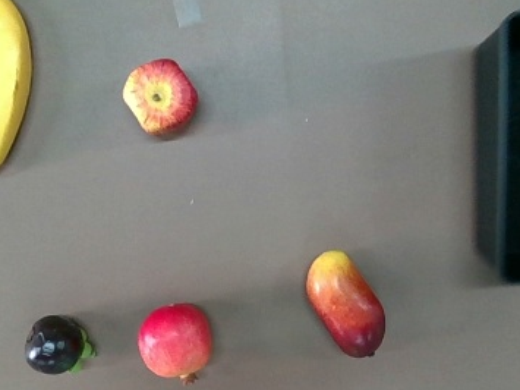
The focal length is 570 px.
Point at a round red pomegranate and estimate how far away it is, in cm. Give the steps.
Location: (175, 335)
Endpoints: (138, 343), (211, 343)
Size in the image = 211 − 138 = 73 px
True size ≈ 7.4 cm
Distance = focal length × true size / size in the image = 570 × 7.4 / 73 = 57.8 cm
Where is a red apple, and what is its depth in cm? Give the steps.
Location: (158, 93)
Endpoints: (141, 67), (181, 128)
Size in the image = √((181 − 141)² + (128 − 67)²) = 73 px
True size ≈ 6.5 cm
Distance = focal length × true size / size in the image = 570 × 6.5 / 73 = 50.8 cm
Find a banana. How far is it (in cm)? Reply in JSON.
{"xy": [2, 107], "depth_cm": 54.5}
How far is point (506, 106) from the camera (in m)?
0.552
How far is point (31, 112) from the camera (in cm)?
57.8
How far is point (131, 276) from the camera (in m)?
0.621
